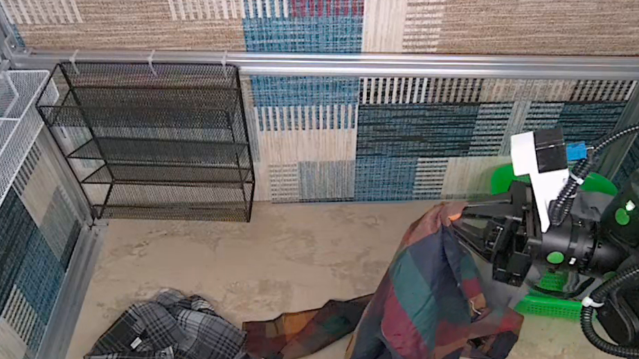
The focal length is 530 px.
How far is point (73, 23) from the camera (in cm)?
92.4
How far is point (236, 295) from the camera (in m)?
1.07
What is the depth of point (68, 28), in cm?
92.5
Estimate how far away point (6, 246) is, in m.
0.95
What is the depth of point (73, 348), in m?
1.00
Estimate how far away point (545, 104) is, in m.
1.08
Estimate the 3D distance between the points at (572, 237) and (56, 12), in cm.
89.7
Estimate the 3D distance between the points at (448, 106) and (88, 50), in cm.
70.2
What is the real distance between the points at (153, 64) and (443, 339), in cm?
68.4
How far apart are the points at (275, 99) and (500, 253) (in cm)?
67.2
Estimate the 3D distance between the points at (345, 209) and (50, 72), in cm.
65.5
